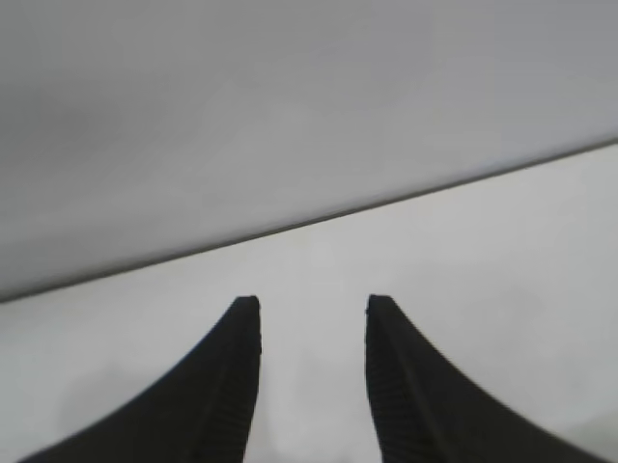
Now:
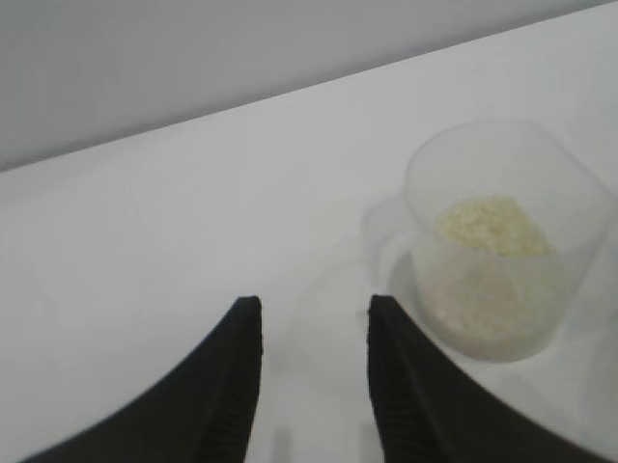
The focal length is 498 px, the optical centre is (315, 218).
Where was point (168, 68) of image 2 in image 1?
[30, 237]
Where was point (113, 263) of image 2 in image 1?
out of view
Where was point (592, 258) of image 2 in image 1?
out of view
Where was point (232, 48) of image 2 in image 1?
[118, 208]
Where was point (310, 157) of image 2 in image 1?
hidden
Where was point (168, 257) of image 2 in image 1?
out of view
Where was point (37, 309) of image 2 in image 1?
out of view
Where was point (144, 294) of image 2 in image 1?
out of view
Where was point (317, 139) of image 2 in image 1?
hidden
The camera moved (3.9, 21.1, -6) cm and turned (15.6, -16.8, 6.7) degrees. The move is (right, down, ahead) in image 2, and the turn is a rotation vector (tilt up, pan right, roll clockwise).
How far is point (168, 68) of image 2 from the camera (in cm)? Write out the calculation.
In image 1: (30, 237)
Lens distortion: small
Corrected for the turn = (30, 237) rotated by (-15.6, 16.8, -6.7) degrees = (202, 392)
Parallax in y = 392 - 68 = 324 px
Pixels from centre = 392 - 218 = 174 px
Depth = (focal length * move down - pixels from centre * move ahead) / parallax = (498 * 21.1 - 174 * (-6)) / 324 = (10507.8 - (-1044)) / 324 = 11551.8 / 324 = 35.7 cm
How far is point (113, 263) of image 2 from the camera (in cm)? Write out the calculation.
In image 1: out of view, so can't triangulate
Depth by eye ≈ 28.2 cm
